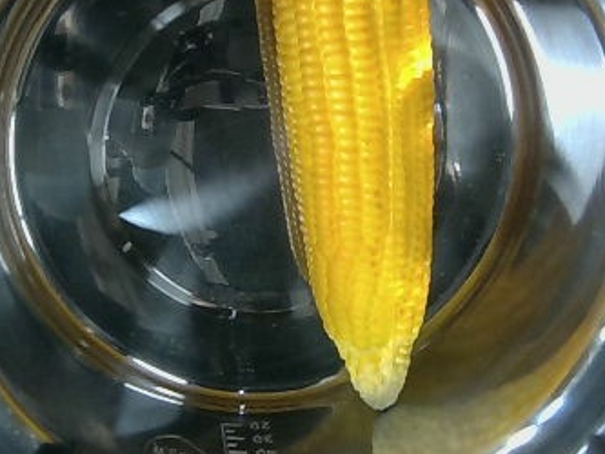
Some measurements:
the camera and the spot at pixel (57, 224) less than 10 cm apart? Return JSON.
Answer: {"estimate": false}
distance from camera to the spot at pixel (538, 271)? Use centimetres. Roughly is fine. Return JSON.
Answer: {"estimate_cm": 30}
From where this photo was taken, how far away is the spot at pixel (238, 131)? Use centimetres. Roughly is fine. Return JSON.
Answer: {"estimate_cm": 32}
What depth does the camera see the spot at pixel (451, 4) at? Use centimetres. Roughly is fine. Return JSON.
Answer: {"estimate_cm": 30}
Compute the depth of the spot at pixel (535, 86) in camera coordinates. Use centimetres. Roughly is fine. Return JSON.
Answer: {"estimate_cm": 29}
